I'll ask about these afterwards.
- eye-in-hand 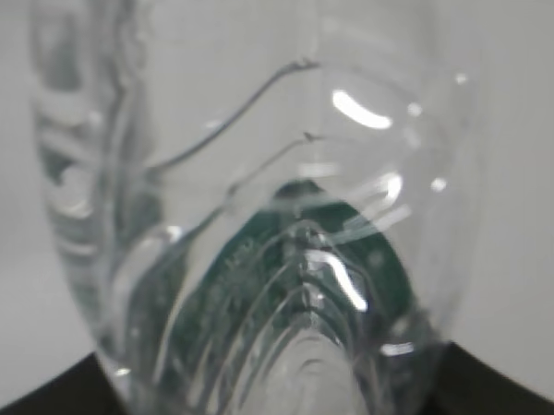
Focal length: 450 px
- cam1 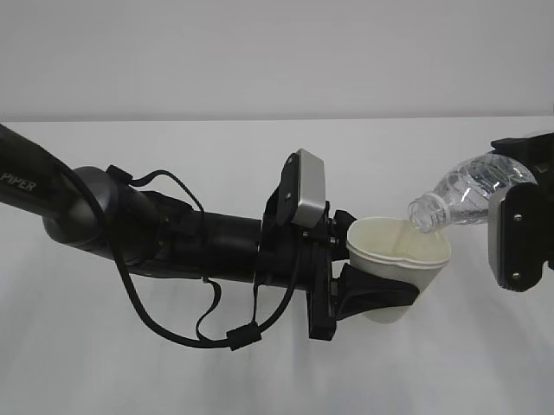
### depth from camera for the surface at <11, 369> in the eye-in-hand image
0.245 m

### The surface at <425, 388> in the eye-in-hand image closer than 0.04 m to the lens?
no

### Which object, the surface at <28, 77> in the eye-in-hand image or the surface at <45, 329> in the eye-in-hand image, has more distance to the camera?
the surface at <45, 329> in the eye-in-hand image

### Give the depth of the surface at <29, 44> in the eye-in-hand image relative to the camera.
0.218 m

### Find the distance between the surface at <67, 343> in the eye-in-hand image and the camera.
0.278 m

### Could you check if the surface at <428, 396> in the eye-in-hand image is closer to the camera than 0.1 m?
yes

